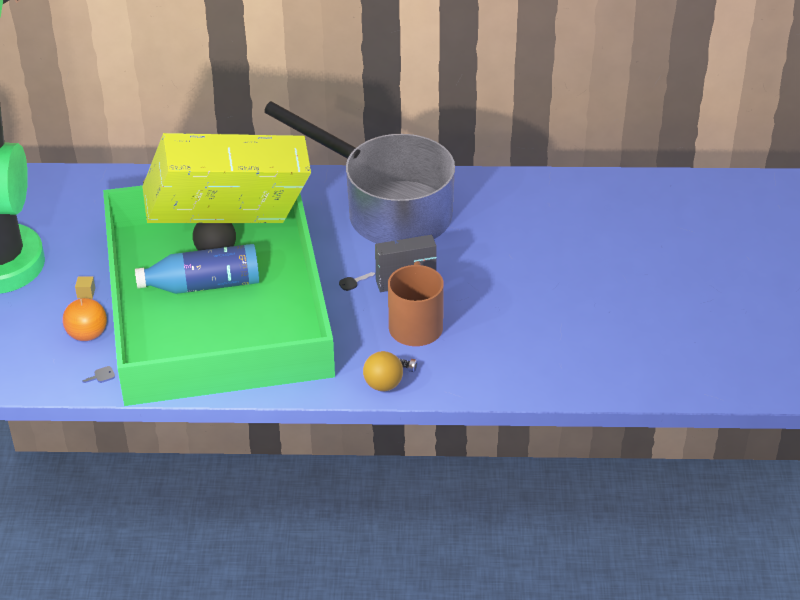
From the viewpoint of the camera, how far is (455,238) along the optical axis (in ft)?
8.38

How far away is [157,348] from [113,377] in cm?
8.2

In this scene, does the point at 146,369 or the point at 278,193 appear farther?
the point at 278,193

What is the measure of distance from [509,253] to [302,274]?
323 millimetres

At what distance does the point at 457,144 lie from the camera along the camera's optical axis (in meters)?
2.92

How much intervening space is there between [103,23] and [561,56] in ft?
2.56

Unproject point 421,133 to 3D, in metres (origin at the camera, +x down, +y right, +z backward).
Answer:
(-0.297, 0.038, -2.905)

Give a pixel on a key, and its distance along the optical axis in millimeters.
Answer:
(353, 282), 2475 millimeters

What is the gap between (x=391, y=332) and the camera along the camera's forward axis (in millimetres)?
2387

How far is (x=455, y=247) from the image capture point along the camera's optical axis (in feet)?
8.33

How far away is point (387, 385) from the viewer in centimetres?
227.9

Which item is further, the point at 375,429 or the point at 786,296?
the point at 375,429

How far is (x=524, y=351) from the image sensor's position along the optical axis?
236.6 centimetres

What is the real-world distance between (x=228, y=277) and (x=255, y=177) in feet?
0.54

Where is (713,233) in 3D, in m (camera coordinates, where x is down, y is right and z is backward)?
(-0.104, 0.492, -2.558)

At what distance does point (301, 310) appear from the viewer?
243.1cm

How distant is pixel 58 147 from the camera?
294.5 cm

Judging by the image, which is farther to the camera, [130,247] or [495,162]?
[495,162]
